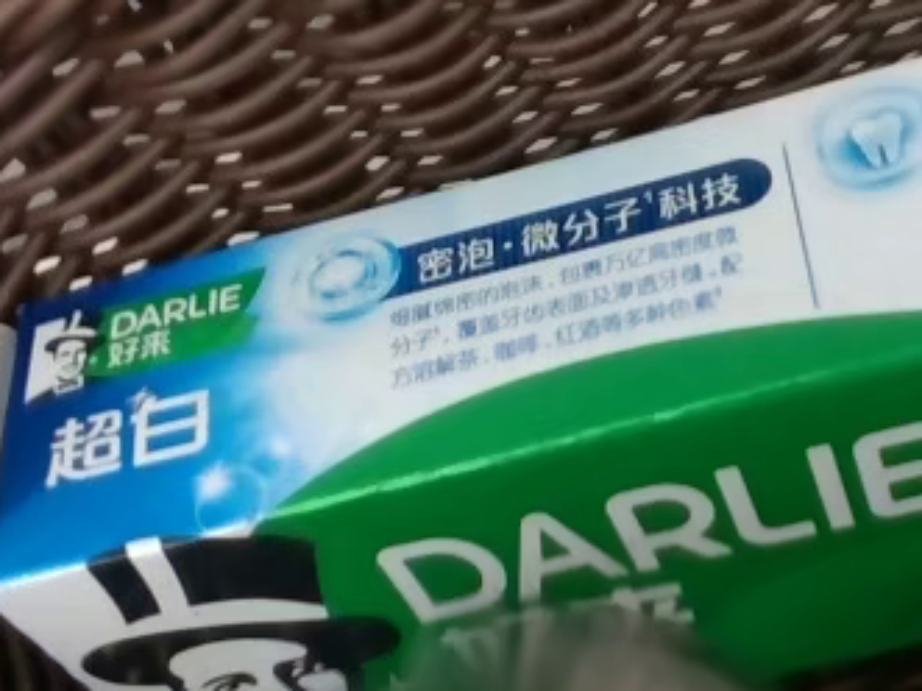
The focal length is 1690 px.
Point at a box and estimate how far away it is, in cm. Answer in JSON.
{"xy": [834, 371], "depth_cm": 17.8}
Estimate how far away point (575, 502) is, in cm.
18.9
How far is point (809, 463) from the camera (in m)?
0.19
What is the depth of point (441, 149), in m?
0.22
